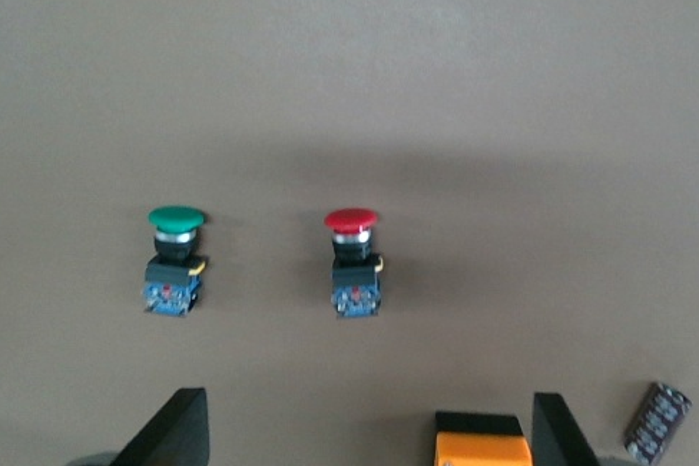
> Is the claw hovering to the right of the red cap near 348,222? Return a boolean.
True
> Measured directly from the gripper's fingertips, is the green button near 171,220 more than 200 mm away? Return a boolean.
True
